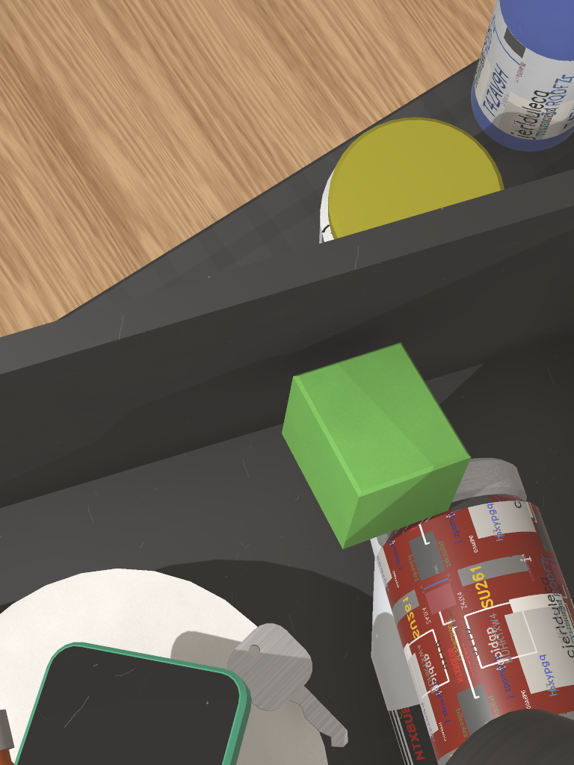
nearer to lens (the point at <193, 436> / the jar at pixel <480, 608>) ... jar at pixel <480, 608>
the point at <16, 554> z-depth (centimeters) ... 59.6
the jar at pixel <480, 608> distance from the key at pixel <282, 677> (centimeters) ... 7.4
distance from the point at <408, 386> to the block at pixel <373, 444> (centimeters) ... 2.8
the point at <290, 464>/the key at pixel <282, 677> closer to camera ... key at pixel <282, 677>
